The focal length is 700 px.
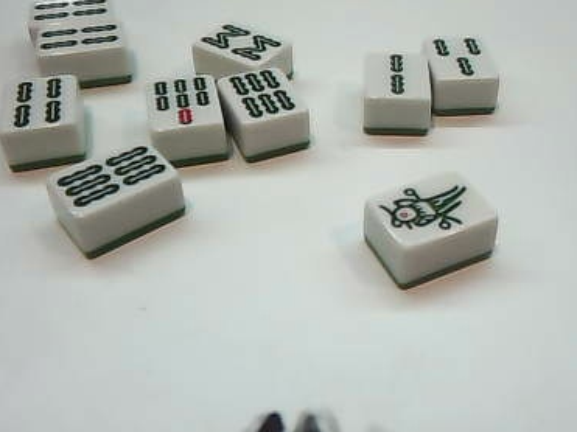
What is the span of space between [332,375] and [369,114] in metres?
0.140

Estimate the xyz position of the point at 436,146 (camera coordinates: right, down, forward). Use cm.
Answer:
(7.1, -3.3, 33.1)

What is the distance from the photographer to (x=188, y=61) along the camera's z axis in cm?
39.9

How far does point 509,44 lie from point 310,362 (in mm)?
251

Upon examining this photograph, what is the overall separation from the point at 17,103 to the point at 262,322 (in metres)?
0.161

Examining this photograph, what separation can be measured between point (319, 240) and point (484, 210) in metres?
0.067

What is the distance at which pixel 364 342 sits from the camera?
24.9 cm

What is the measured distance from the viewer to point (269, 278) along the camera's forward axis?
0.898 feet

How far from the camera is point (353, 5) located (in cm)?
44.6

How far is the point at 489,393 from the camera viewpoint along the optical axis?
0.759 feet

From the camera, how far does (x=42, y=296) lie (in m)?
0.274

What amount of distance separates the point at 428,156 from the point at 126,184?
0.136 metres

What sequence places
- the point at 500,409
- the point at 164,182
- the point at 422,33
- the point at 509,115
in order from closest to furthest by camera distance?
the point at 500,409 < the point at 164,182 < the point at 509,115 < the point at 422,33

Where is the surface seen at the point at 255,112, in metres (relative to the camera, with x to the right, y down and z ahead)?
(-0.015, -0.047, 0.319)

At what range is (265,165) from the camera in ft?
1.069

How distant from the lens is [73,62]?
36.9cm

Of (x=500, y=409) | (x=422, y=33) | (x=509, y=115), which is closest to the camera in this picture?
(x=500, y=409)

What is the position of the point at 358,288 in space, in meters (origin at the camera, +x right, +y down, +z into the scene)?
(0.026, 0.027, 0.268)

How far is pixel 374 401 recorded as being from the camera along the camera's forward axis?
0.762 ft

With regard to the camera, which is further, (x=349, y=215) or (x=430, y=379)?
(x=349, y=215)

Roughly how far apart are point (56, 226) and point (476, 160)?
0.185 meters

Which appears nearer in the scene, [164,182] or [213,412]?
[213,412]

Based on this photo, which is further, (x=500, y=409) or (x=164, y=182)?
(x=164, y=182)
